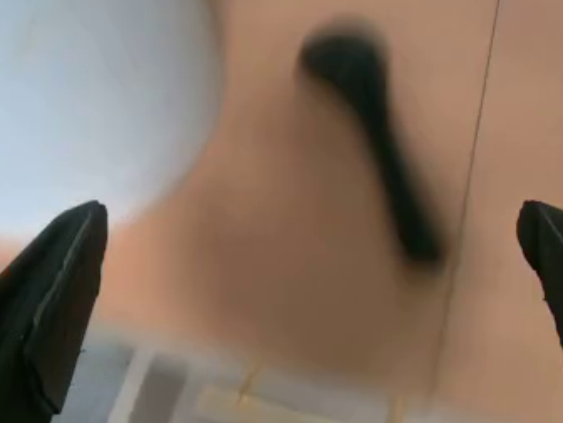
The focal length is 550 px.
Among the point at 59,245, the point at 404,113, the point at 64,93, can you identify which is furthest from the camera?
the point at 404,113

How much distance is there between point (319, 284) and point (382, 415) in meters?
0.06

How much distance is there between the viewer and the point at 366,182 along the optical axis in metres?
0.26

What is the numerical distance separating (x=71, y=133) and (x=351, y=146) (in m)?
0.13

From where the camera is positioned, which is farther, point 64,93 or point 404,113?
point 404,113

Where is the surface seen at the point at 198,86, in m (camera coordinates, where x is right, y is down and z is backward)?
(-0.039, -0.059, -0.261)

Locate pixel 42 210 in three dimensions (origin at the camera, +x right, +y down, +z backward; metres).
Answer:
(-0.109, 0.000, -0.248)

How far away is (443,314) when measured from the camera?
0.747ft

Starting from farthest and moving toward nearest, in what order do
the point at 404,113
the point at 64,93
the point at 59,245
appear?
the point at 404,113 > the point at 64,93 > the point at 59,245

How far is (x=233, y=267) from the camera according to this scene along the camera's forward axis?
243mm

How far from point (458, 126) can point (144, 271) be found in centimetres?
16.6

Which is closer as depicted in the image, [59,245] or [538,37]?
[59,245]

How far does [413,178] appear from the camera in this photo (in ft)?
0.85

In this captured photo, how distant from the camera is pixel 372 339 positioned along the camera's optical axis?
0.23 meters

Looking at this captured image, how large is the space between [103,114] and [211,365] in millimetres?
111

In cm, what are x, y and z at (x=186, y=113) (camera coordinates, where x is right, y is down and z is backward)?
(-4.4, -4.6, -25.8)

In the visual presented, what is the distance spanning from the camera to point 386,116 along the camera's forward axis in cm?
27.0

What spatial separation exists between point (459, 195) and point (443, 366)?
8.0cm

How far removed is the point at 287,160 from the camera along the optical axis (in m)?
0.27

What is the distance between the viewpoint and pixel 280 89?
0.29 m

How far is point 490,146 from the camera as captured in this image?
0.27 m

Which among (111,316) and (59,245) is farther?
(111,316)

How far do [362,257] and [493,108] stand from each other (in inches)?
4.21
